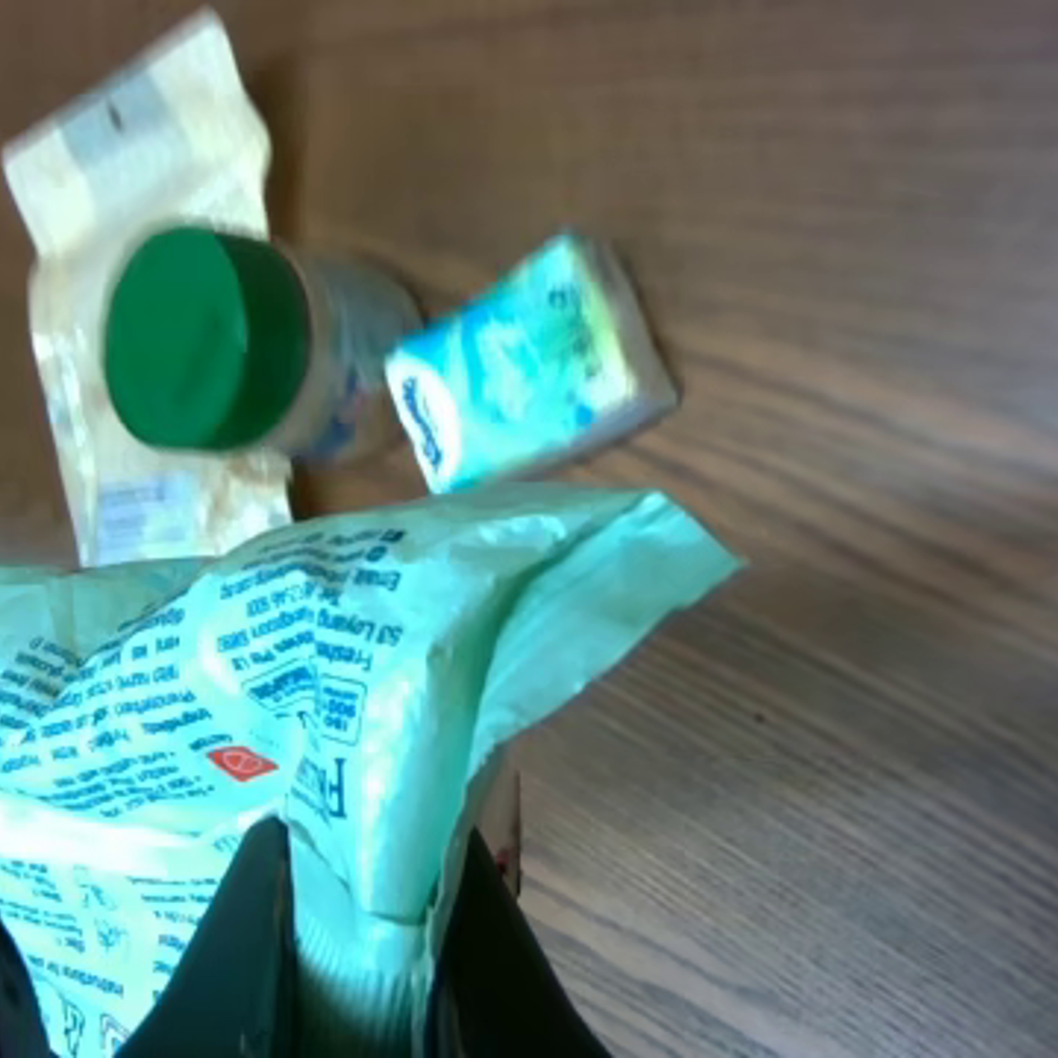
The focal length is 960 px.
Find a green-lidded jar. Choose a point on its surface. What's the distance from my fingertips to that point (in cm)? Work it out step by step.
Where the fingertips would meet: pixel (392, 875), depth ≈ 9.5 cm
Green-lidded jar: pixel (257, 327), depth ≈ 25.7 cm
Ahead = object depth - fingertip depth = 25.7 - 9.5 = 16.2 cm
Right of the fingertips ≈ -3.7 cm
Down from the fingertips ≈ -8.8 cm
Straight-line distance = √(ahead² + right² + down²) = √(16.2² + (-3.7)² + (-8.8)²) = 18.8 cm
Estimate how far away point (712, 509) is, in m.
0.26
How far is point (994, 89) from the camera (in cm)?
21.6
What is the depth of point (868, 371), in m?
0.23
